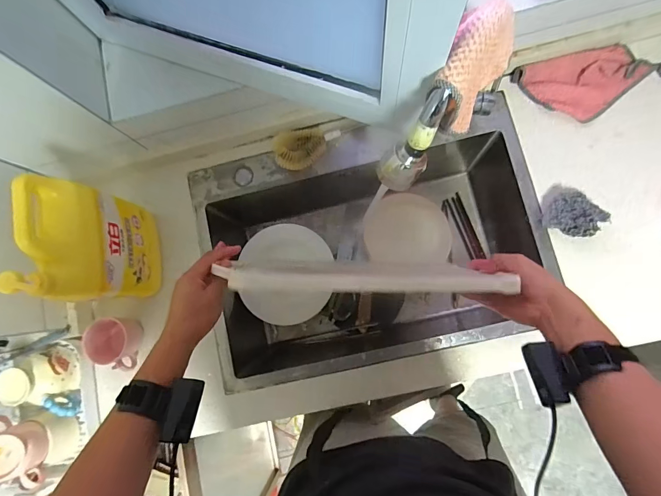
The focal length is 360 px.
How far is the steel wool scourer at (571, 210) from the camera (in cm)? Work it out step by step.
Edge pixels: (542, 196), (609, 222)
Actual size across the line of sight ~ 12.5 cm
Size in pixels = sqrt((609 - 542)**2 + (222 - 196)**2) = 72 px
Distance = focal length * actual size / size in pixels = 360 * 12.5 / 72 = 62.5 cm
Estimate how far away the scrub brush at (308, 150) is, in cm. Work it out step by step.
Edge pixels: (272, 143), (340, 135)
Actual size across the line of sight ~ 13.2 cm
Size in pixels = sqrt((340 - 272)**2 + (143 - 135)**2) = 68 px
Distance = focal length * actual size / size in pixels = 360 * 13.2 / 68 = 69.9 cm
